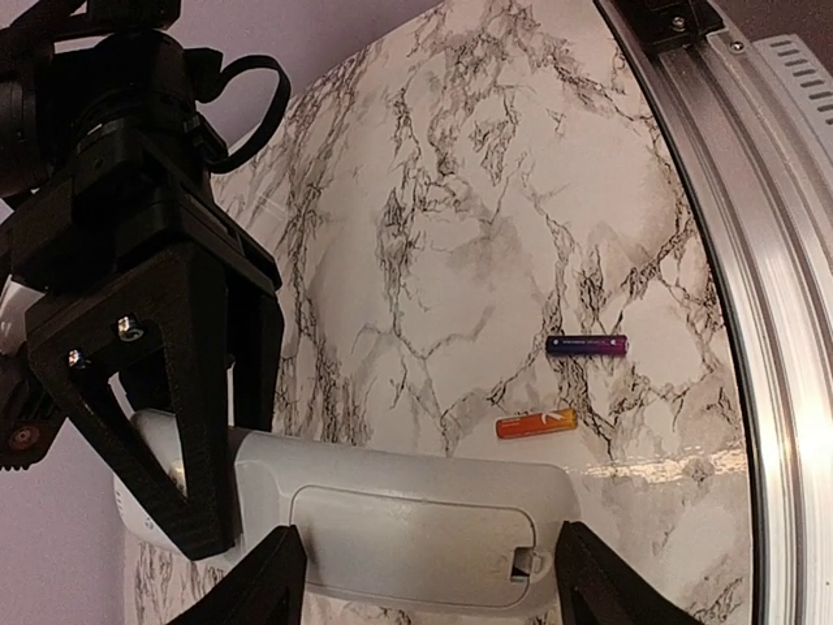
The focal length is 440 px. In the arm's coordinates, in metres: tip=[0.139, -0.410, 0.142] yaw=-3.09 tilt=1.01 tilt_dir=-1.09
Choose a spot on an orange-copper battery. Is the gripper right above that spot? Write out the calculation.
Orange-copper battery: pixel (536, 423)
Spot straight below the gripper: (436, 549)
Error right in the picture ~ -0.016 m (measured in the arm's xy plane; from this camera angle, the point appears right of the landing spot)
Error up in the picture ~ 0.055 m
Picture right, in the arm's axes = (cos(yaw), sin(yaw)) = (cos(-3.09), sin(-3.09)) = (-0.999, -0.052)
Picture up, in the arm's axes = (-sin(yaw), cos(yaw)) = (0.052, -0.999)
Move = error right * picture right + error up * picture up = -0.016 * (-0.999, -0.052) + 0.055 * (0.052, -0.999) = (0.019, -0.054) m
New position = tip + move = (0.139, -0.410) + (0.019, -0.054) = (0.158, -0.464) m
Distance to move = sqrt(0.019**2 + (-0.054)**2) = 0.057 m
Lined up (within 0.02 m)? 0.057 >= 0.02, so no
